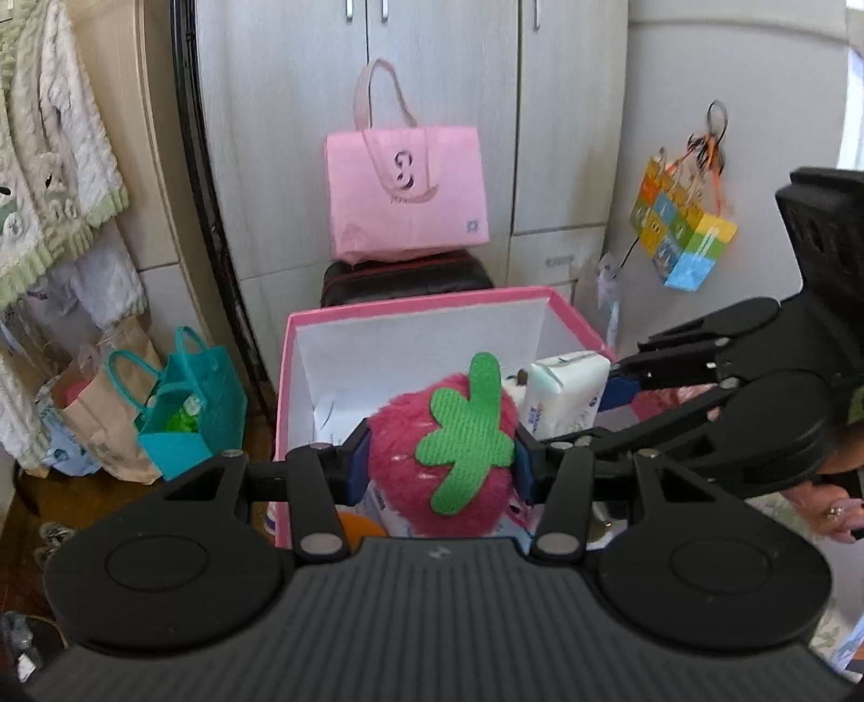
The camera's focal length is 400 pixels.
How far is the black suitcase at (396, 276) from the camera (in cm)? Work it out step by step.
Physical size ≈ 34.2 cm
Endpoints: (323, 285), (482, 267)
Size in pixels = √((482 − 323)² + (285 − 267)²) = 160 px
Depth = focal length × physical size ÷ size in pixels = 400 × 34.2 ÷ 160 = 85.5 cm
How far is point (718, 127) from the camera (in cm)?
64.3
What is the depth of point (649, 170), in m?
0.810
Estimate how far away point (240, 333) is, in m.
0.708
